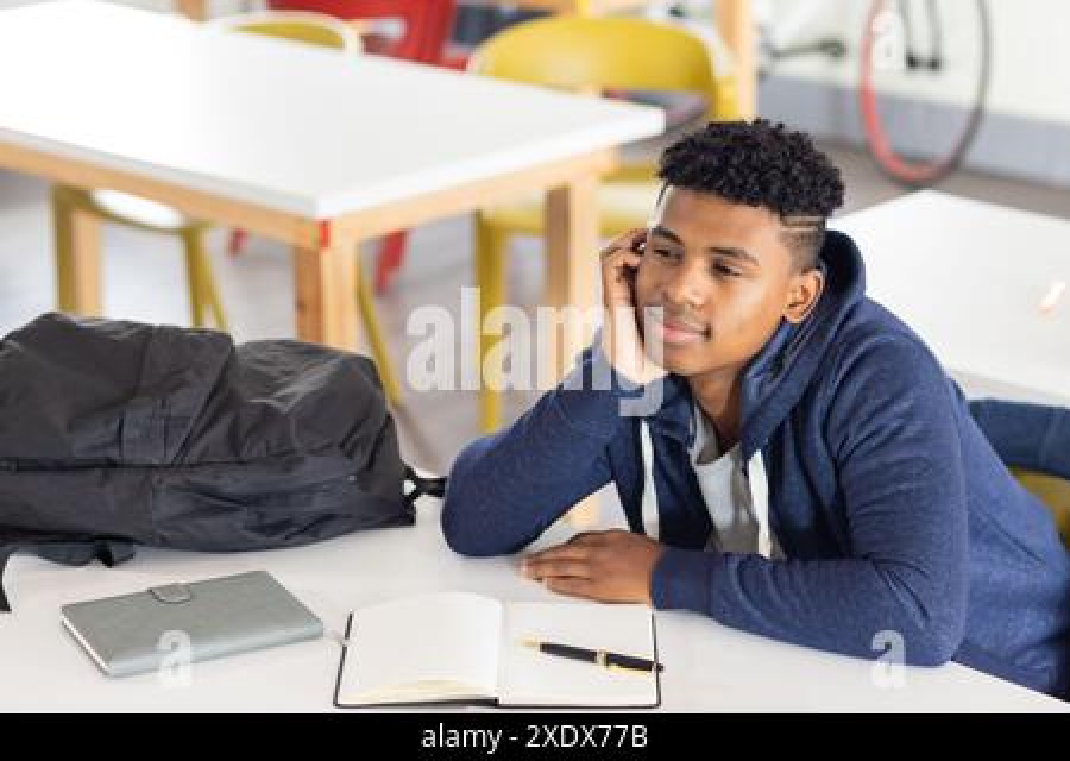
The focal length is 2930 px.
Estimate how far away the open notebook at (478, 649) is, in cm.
279.4
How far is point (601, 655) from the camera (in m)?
2.794
